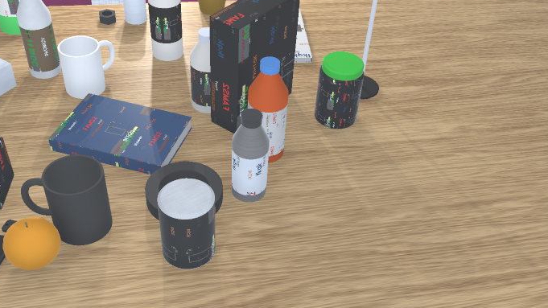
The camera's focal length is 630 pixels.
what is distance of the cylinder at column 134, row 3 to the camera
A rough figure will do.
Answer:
131 cm.
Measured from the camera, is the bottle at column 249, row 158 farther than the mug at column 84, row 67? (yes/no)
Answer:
No.
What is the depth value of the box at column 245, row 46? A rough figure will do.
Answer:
99 cm.
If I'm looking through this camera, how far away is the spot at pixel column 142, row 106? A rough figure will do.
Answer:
109 cm.
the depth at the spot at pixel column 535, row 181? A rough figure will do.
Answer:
104 cm.
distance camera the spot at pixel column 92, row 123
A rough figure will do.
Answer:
105 cm.
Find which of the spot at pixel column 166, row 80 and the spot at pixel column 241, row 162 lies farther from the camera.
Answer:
The spot at pixel column 166, row 80.
